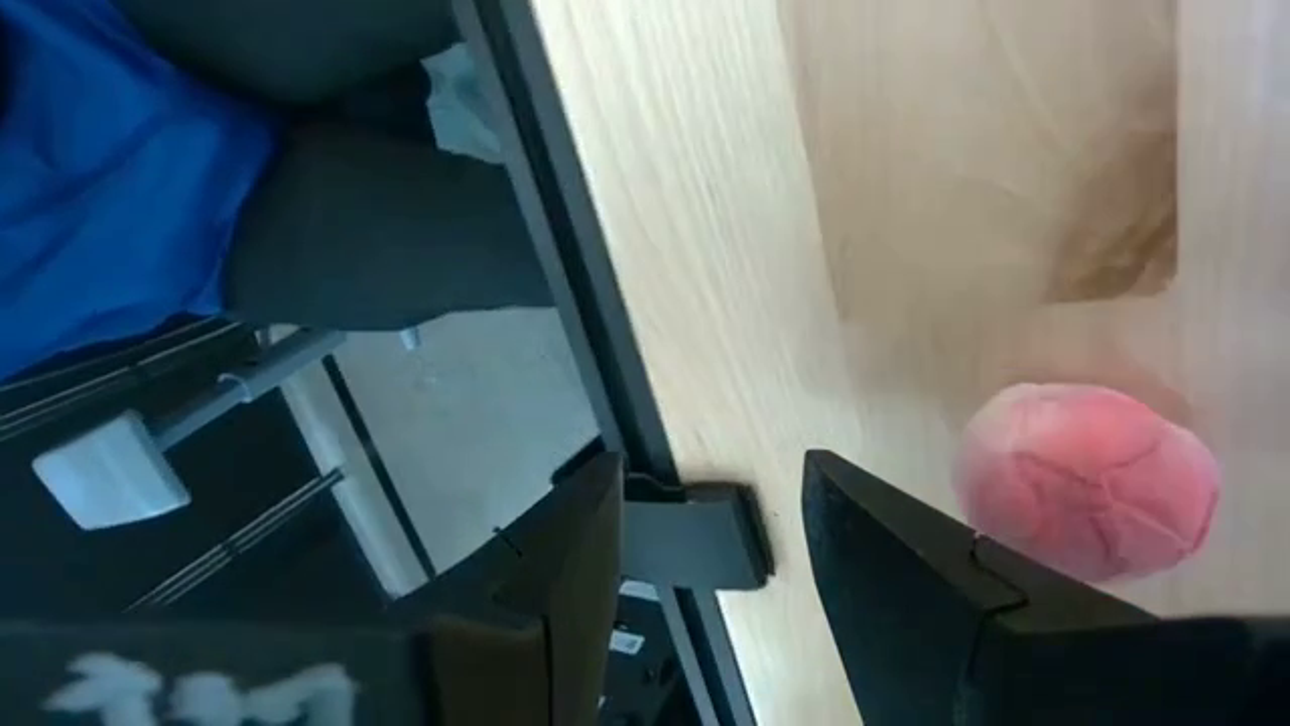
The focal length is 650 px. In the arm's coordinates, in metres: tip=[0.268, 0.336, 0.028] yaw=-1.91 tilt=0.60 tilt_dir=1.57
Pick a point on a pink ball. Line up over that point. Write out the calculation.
Pink ball: at (1085, 480)
Going straight down, the gripper lands at: (770, 407)
Error right in the picture ≈ 0.050 m
Error up in the picture ≈ 0.015 m, ignoring height (the point only appears below the landing spot because of the viewpoint)
Picture right, in the arm's axes = (cos(yaw), sin(yaw)) = (cos(-1.91), sin(-1.91)) = (-0.333, -0.943)
Picture up, in the arm's axes = (-sin(yaw), cos(yaw)) = (0.943, -0.333)
Move = error right × picture right + error up × picture up = 0.050 × (-0.333, -0.943) + 0.015 × (0.943, -0.333) = (-0.003, -0.052) m
Goal = tip + move = (0.268, 0.336) + (-0.003, -0.052) = (0.265, 0.284) m
Length of the move = √((-0.003)² + (-0.052)²) = 0.052 m
Lined up to begin with (within 0.02 m)? 0.052 ≥ 0.02, so no
